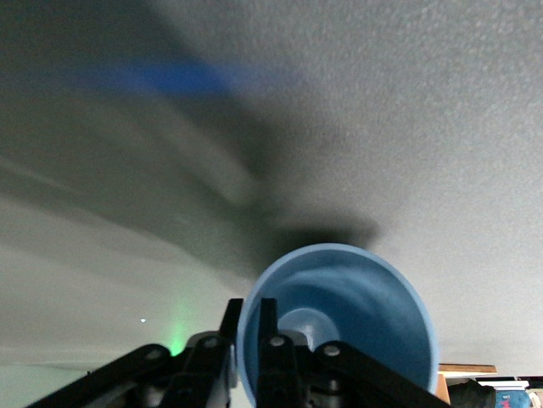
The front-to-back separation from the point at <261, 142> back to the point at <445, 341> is 28.2 cm.
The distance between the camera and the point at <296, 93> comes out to 8.1 cm.
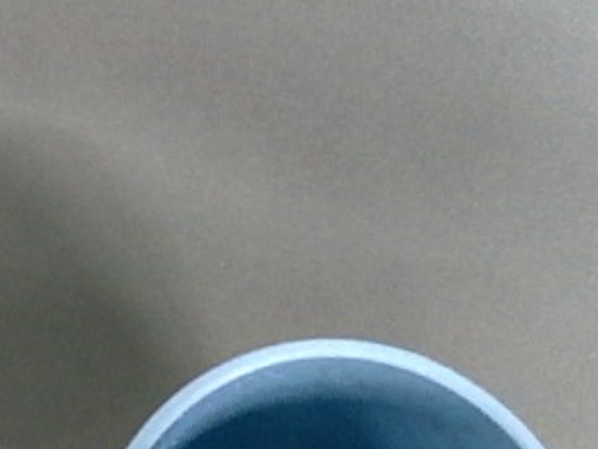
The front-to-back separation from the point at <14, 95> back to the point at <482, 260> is 7.1 cm.
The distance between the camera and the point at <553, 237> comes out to 28.0 cm.
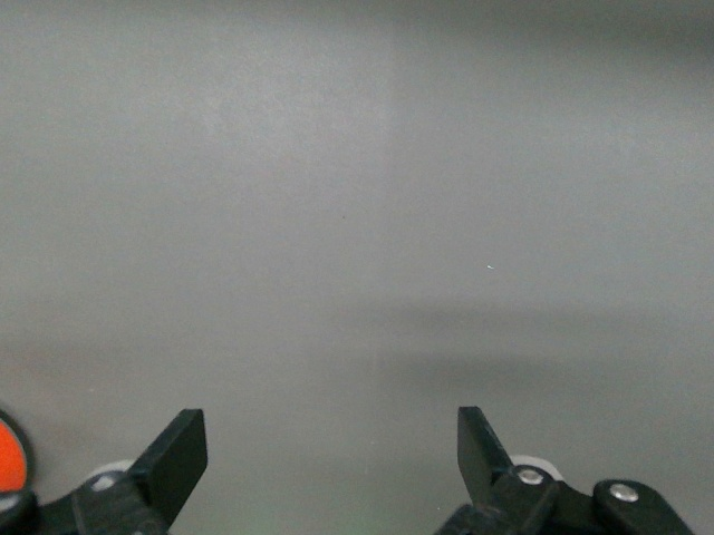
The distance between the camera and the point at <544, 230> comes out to 53.5 cm.
